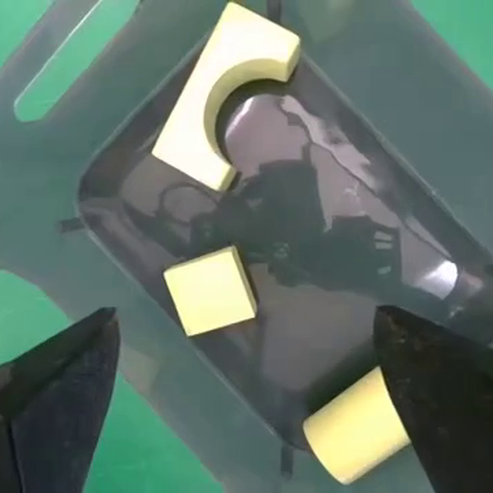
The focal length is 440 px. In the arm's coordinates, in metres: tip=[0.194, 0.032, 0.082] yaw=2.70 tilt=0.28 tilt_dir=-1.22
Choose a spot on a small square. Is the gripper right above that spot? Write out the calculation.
Small square: at (207, 281)
Spot straight below the gripper: (266, 261)
Error right in the picture ≈ -0.023 m
Error up in the picture ≈ -0.006 m
Picture right, in the arm's axes = (cos(yaw), sin(yaw)) = (cos(2.70), sin(2.70)) = (-0.904, 0.427)
Picture up, in the arm's axes = (-sin(yaw), cos(yaw)) = (-0.427, -0.904)
Move = error right · picture right + error up · picture up = -0.023 · (-0.904, 0.427) + (-0.006) · (-0.427, -0.904) = (0.023, -0.004) m
Goal = tip + move = (0.194, 0.032) + (0.023, -0.004) = (0.217, 0.028) m
Distance to move = √(0.023² + (-0.004)²) = 0.023 m
Lined up (within 0.02 m)? 0.023 ≥ 0.02, so no
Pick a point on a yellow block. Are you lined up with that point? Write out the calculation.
Yellow block: at (356, 436)
Spot straight below the gripper: (266, 261)
Error right in the picture ≈ 0.038 m
Error up in the picture ≈ -0.062 m
Picture right, in the arm's axes = (cos(yaw), sin(yaw)) = (cos(2.70), sin(2.70)) = (-0.904, 0.427)
Picture up, in the arm's axes = (-sin(yaw), cos(yaw)) = (-0.427, -0.904)
Move = error right · picture right + error up · picture up = 0.038 · (-0.904, 0.427) + (-0.062) · (-0.427, -0.904) = (-0.008, 0.072) m
Goal = tip + move = (0.194, 0.032) + (-0.008, 0.072) = (0.186, 0.104) m
Distance to move = √((-0.008)² + 0.072²) = 0.072 m
Lined up (within 0.02 m)? 0.072 ≥ 0.02, so no
